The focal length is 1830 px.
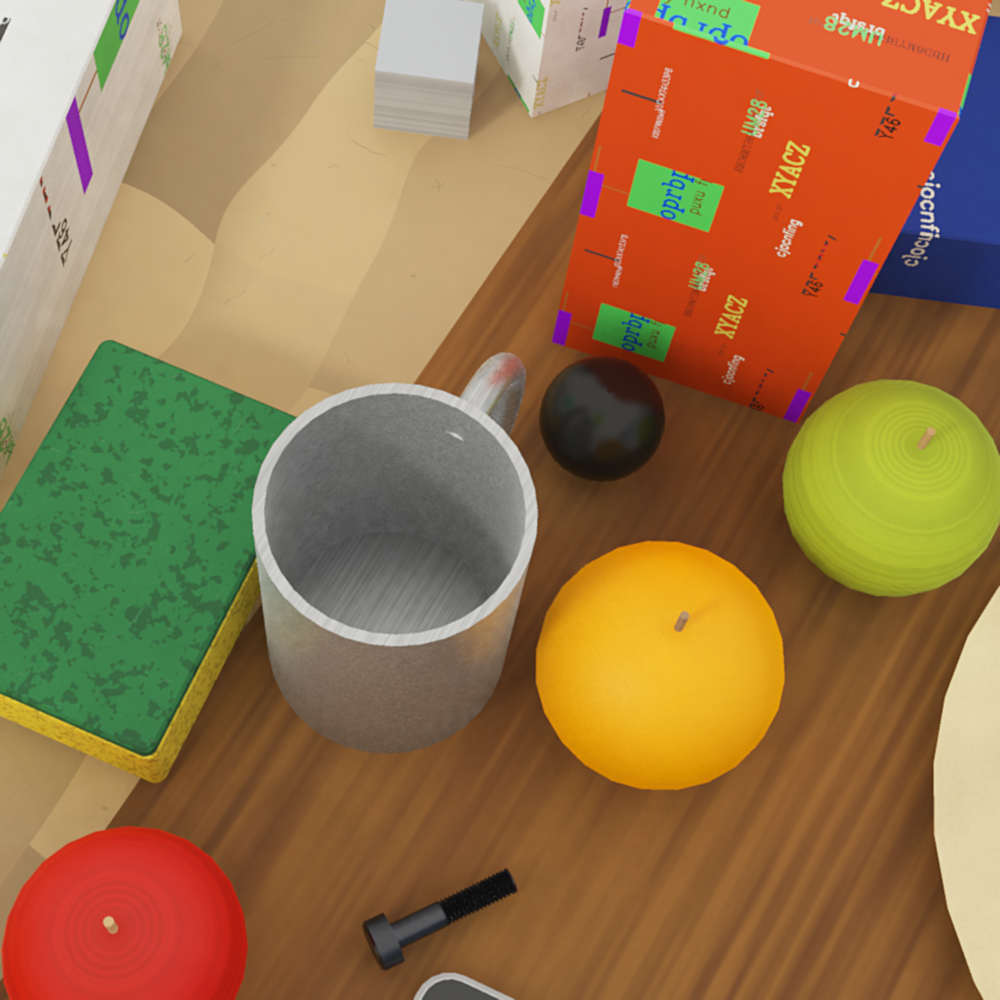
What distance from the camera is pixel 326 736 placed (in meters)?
0.548

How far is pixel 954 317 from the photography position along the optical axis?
624 millimetres

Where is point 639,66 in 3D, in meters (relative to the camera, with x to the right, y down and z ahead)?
(0.036, -0.111, 0.466)

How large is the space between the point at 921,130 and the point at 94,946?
0.292 m

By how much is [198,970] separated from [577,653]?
132 mm

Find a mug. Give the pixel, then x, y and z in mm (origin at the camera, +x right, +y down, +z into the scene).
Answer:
(395, 556), at (-33, 18, 570)

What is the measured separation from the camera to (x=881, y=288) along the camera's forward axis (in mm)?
622

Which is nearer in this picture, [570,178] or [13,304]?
[13,304]

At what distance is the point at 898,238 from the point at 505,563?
0.177 meters

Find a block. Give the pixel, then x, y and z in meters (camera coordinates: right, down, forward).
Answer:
(427,66), at (-0.024, -0.145, 0.609)

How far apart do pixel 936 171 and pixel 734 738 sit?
0.211m

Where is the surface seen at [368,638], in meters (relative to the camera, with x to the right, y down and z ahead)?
(-0.033, 0.035, 0.456)

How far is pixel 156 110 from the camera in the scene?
0.633 meters

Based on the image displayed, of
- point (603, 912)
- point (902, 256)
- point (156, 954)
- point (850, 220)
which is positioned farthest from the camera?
point (902, 256)

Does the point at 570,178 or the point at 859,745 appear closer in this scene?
the point at 859,745

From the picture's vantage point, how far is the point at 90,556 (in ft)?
1.732

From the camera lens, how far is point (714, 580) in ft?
1.682

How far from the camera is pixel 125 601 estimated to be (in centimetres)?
52.4

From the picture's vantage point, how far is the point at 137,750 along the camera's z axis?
1.666 ft
